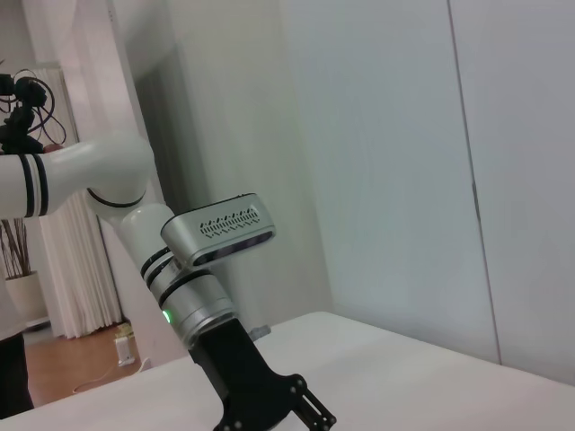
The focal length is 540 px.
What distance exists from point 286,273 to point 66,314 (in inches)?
114.42

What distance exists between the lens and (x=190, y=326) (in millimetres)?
493

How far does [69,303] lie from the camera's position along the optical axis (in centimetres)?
390.0

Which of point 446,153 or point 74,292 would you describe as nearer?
point 446,153

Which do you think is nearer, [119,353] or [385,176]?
[385,176]

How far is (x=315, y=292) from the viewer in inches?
55.31

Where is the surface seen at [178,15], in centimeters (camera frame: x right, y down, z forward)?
(-39.6, -69.3, 188.4)

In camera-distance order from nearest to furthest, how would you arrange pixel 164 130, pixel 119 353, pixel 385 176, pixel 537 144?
pixel 537 144
pixel 385 176
pixel 164 130
pixel 119 353

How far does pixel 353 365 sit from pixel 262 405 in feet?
1.09

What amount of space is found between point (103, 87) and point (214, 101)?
0.79 metres

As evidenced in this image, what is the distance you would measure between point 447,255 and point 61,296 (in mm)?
3673

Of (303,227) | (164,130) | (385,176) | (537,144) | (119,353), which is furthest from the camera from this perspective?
(119,353)

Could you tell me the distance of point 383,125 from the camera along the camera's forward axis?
816mm

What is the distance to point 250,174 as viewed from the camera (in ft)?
5.33

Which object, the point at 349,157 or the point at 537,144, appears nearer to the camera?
the point at 537,144

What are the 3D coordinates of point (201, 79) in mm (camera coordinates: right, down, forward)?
(-305, -457, 1811)

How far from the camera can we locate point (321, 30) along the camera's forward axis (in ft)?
2.99

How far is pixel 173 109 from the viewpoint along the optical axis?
2.13 metres

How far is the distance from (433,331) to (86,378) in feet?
8.82

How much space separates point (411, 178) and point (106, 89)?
1.83 m

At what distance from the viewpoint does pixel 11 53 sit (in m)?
4.32

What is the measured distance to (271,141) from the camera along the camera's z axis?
145.9cm

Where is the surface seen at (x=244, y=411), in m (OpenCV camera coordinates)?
(-0.041, 0.162, 0.455)
